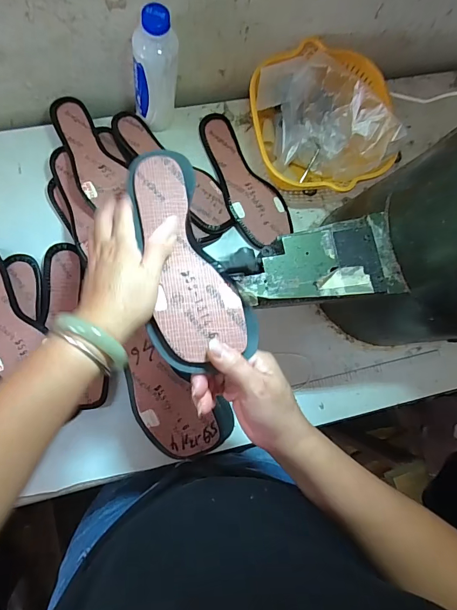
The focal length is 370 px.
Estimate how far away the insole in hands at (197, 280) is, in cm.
37.0
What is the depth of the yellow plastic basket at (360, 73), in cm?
53.6
